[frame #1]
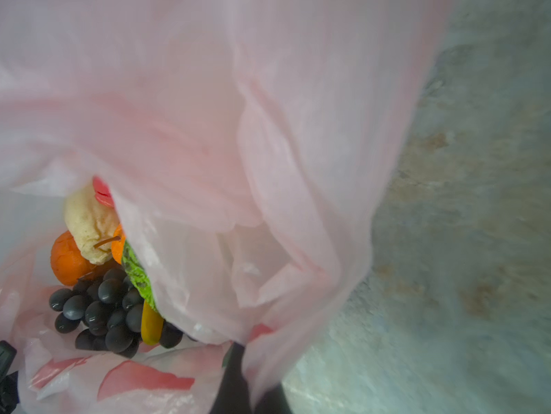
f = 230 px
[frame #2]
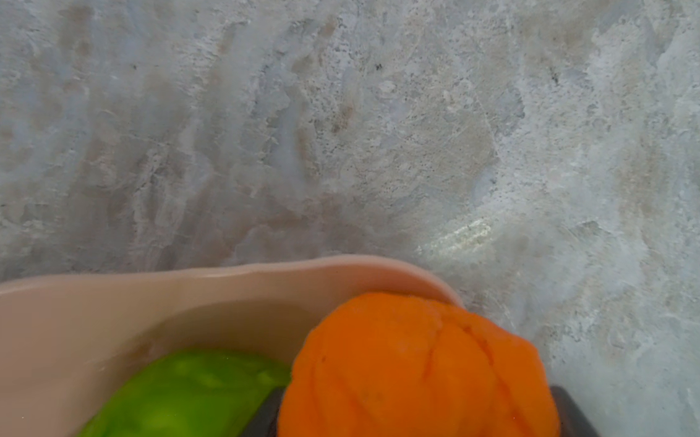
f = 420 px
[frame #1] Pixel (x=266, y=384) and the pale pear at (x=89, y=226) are 185 mm apart.
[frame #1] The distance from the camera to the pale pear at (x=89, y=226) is 171 mm.
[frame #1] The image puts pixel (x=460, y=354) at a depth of 105 mm.
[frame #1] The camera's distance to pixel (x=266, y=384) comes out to 64 mm.
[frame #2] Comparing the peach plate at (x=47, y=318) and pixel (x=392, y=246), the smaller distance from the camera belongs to the peach plate at (x=47, y=318).
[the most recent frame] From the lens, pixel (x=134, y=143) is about 170 mm away.
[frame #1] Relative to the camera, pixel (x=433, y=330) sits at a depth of 110 mm.
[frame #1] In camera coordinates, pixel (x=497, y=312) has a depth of 100 mm.
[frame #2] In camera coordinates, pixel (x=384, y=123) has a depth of 171 mm.
